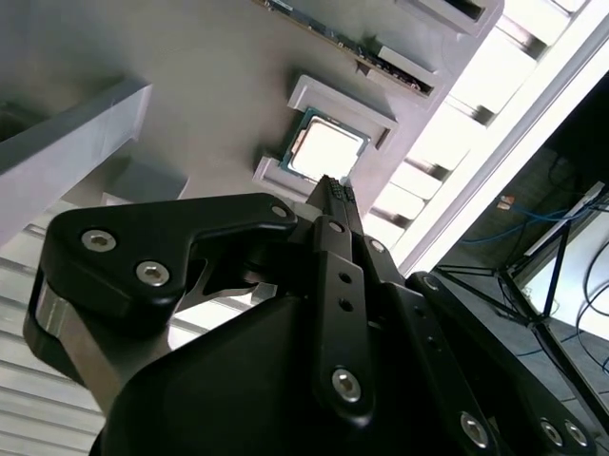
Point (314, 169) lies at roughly 207 mm from the camera.
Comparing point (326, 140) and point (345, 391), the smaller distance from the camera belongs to point (345, 391).
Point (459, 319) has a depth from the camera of 106 mm.
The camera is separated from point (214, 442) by 53 mm.
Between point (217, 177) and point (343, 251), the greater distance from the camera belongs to point (217, 177).
